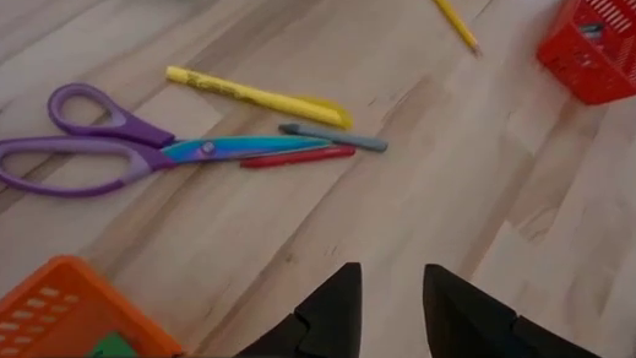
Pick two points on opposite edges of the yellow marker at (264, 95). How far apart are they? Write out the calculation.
True span ≈ 13.8 cm
Endpoints: (166, 69), (351, 119)
Apparent span = sqrt((351 - 166)^2 + (119 - 69)^2) = 192 px
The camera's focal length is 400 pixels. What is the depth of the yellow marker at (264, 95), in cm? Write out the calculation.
Distance = focal length * true span / apparent span = 400 * 13.8 / 192 = 28.8 cm
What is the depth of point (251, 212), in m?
0.281
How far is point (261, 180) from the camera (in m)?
0.288
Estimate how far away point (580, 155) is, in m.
0.419
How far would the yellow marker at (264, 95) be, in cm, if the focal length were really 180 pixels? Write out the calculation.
Distance = focal length * true span / apparent span = 180 * 13.8 / 192 = 12.9 cm
